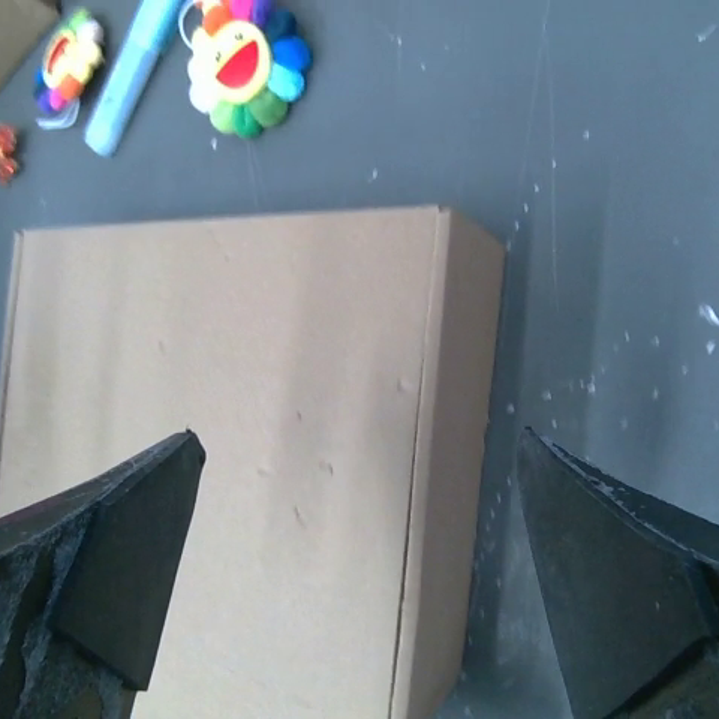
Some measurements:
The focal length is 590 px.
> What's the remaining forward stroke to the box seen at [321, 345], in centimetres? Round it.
6 centimetres in the pointing direction.
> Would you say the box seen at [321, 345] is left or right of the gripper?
It's left for the box seen at [321, 345].
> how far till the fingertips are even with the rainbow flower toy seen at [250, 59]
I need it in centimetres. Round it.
Roughly 23 centimetres ahead of the tips.
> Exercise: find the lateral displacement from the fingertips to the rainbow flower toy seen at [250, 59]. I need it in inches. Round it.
My estimate is 2 inches left.
